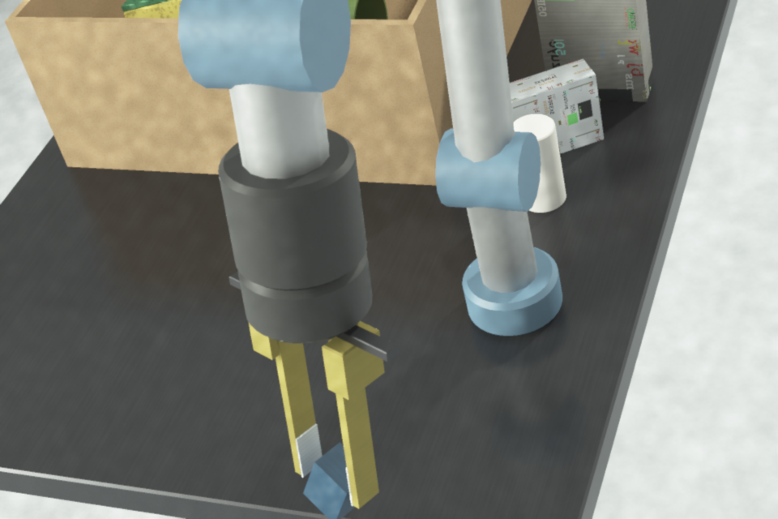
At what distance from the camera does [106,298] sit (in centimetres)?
127.8

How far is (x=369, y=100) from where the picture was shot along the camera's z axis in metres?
1.261

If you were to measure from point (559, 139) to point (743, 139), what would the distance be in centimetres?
138.4

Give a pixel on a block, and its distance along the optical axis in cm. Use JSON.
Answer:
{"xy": [330, 484], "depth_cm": 84.2}

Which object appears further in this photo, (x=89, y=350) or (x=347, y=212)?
(x=89, y=350)

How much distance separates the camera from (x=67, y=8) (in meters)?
1.415

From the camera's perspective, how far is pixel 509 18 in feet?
4.709

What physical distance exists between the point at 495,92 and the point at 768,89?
70.07 inches

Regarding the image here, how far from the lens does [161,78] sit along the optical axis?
1322 mm

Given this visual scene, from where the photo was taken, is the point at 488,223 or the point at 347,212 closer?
the point at 347,212

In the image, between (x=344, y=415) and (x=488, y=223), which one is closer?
(x=344, y=415)

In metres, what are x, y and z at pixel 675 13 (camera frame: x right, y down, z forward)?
(0.281, -0.242, 1.433)

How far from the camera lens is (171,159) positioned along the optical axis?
54.74 inches

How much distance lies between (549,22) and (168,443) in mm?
506

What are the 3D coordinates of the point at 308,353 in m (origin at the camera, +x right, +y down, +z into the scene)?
(-0.065, 0.075, 1.174)

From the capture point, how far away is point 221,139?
1.351m

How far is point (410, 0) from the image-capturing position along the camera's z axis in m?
1.546

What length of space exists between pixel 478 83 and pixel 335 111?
28.7 centimetres
